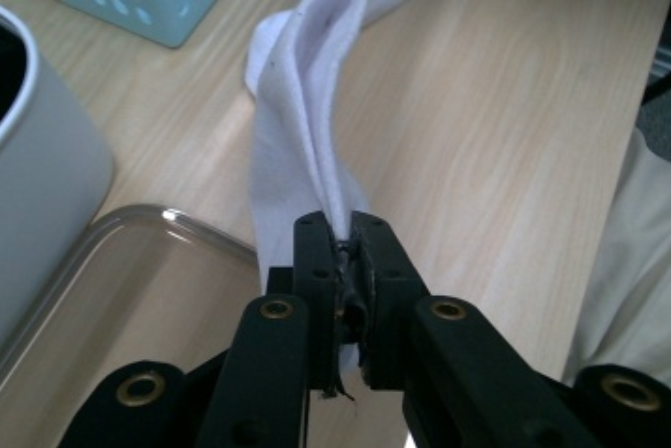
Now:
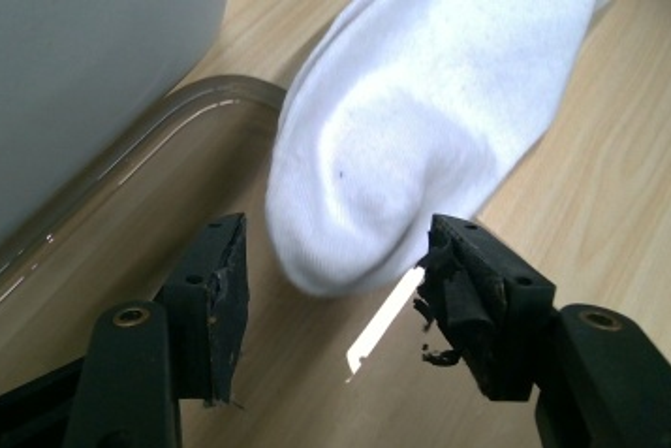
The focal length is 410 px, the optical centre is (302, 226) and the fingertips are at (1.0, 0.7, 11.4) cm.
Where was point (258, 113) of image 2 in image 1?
[149, 228]
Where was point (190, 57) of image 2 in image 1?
[92, 203]
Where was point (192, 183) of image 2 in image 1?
[109, 292]
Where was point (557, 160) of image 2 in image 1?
[406, 192]
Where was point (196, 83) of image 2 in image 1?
[105, 216]
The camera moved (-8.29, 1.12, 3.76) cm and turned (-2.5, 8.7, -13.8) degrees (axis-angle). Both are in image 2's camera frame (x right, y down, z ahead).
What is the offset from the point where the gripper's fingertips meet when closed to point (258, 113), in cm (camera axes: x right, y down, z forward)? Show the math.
Match in image 1: (149, 228)
Lens distortion: small
Without the rotation = (149, 228) rotated by (2.5, -8.7, 13.8) degrees = (80, 163)
Shift in x = 80 - 258 = -178 px
Pixels from centre = 80 - 302 = -222 px
Depth = (focal length × move right - pixels from centre × move ahead) / shift = (410 × (-8.29) - (-222) × 3.76) / (-178) = (-3398.9 - (-834.72)) / (-178) = -2564.18 / (-178) = 14.4 cm
Right of the camera = (x - centre x) × depth / focal length = (258 - 302) × 14.4 / 410 = -1.5 cm
Down from the camera = (y - centre y) × depth / focal length = (113 - 226) × 14.4 / 410 = -4.0 cm
From the fingertips = (right, down, depth) - fingertips = (-1.5, -4.0, 14.4) - (1.0, 0.7, 11.4) = (-2.5, -4.7, 3.0) cm
Between the fingers? no
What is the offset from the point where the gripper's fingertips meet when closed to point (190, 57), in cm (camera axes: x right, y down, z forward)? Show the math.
Match in image 1: (92, 203)
Lens distortion: small
Without the rotation = (92, 203) rotated by (2.5, -8.7, 13.8) degrees = (21, 119)
Shift in x = 21 - 190 = -169 px
Pixels from centre = 21 - 302 = -281 px
Depth = (focal length × move right - pixels from centre × move ahead) / shift = (410 × (-8.29) - (-281) × 3.76) / (-169) = (-3398.9 - (-1056.56)) / (-169) = -2342.34 / (-169) = 13.9 cm
Right of the camera = (x - centre x) × depth / focal length = (190 - 302) × 13.9 / 410 = -3.8 cm
Down from the camera = (y - centre y) × depth / focal length = (57 - 226) × 13.9 / 410 = -5.7 cm
From the fingertips = (right, down, depth) - fingertips = (-3.8, -5.7, 13.9) - (1.0, 0.7, 11.4) = (-4.8, -6.4, 2.5) cm
Between the fingers? no
